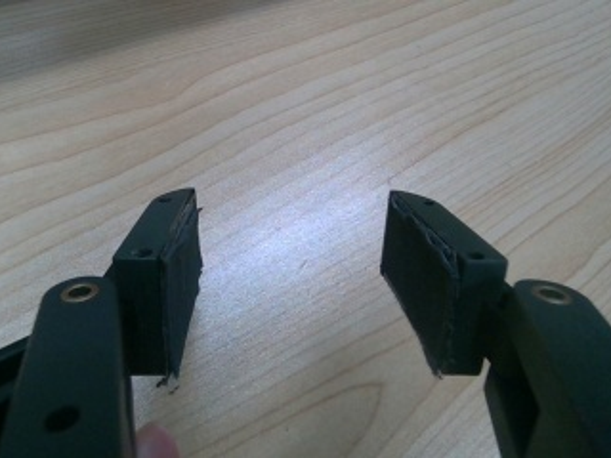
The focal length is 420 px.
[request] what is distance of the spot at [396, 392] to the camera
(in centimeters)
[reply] 12.2 cm
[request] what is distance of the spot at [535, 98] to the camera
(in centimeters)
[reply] 20.5 cm
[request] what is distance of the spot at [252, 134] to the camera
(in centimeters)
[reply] 15.4 cm
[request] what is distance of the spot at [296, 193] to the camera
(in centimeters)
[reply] 14.6 cm
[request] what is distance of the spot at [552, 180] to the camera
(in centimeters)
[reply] 18.1 cm
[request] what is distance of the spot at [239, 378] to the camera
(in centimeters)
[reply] 11.3 cm
